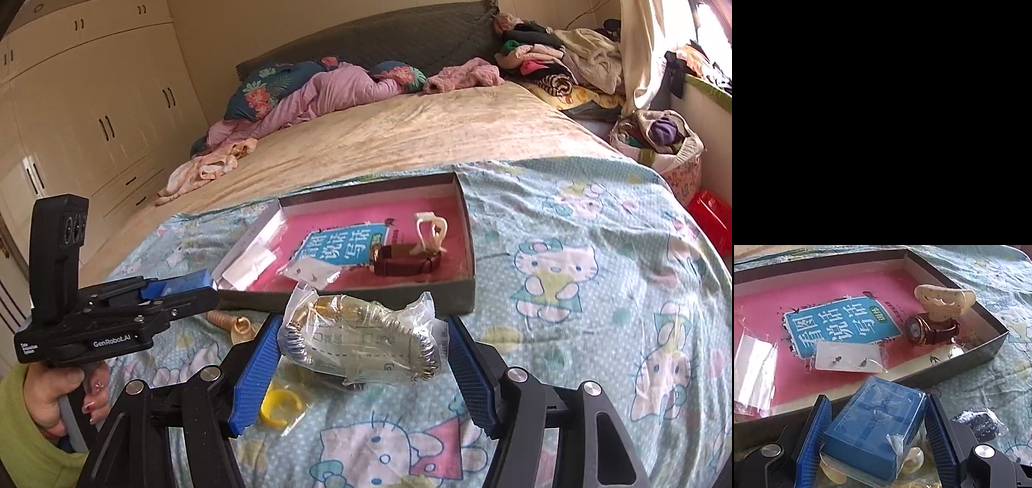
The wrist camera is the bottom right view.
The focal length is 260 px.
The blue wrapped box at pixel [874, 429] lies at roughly 9.5 centimeters from the camera.
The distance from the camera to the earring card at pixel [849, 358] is 24.5 centimeters.
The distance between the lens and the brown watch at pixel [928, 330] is 26.1 centimeters.
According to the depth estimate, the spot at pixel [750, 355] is 20.6 centimeters from the camera.
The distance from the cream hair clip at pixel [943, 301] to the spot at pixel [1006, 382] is 12.1 centimeters.
